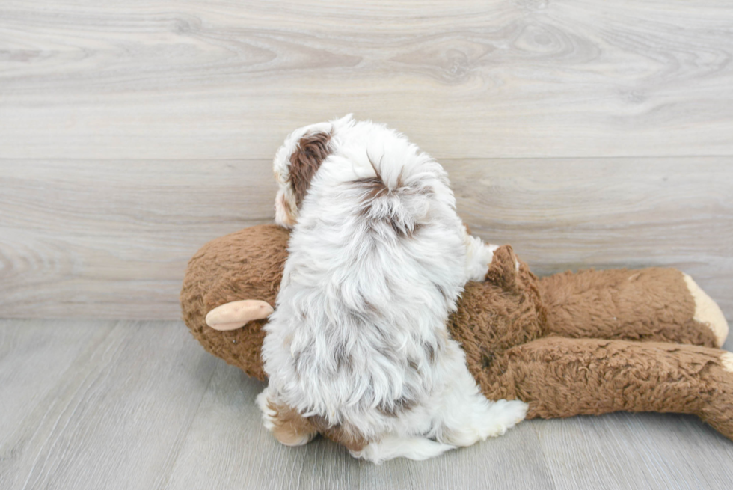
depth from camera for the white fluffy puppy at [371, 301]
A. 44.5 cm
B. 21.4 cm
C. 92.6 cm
A.
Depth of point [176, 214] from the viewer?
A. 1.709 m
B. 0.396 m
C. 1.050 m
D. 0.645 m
D.
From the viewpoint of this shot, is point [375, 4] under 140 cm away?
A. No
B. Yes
B.
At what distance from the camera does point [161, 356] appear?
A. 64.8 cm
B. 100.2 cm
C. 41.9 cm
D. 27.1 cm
A.
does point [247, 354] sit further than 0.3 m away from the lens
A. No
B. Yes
B.
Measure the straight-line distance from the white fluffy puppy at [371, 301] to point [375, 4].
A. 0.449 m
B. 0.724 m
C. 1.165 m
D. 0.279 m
D.
